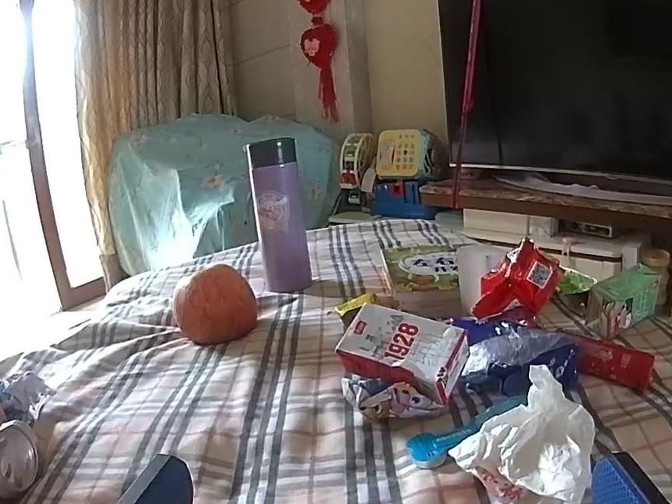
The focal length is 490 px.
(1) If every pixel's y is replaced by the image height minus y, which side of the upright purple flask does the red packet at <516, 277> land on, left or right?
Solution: Right
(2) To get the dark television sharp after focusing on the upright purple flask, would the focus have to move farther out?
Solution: Yes
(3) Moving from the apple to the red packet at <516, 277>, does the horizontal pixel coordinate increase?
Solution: Yes
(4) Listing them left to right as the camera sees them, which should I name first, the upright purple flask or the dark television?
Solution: The upright purple flask
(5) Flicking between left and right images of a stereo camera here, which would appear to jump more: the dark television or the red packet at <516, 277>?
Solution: The red packet
